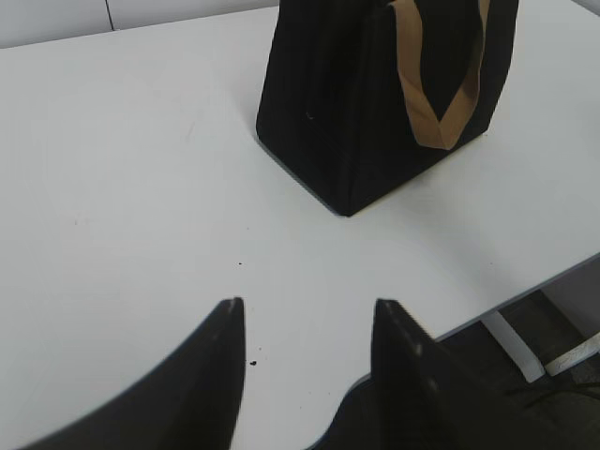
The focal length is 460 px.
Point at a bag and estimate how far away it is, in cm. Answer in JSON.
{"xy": [380, 86], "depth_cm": 38.0}
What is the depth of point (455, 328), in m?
0.384
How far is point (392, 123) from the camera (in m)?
0.415
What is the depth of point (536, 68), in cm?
67.5
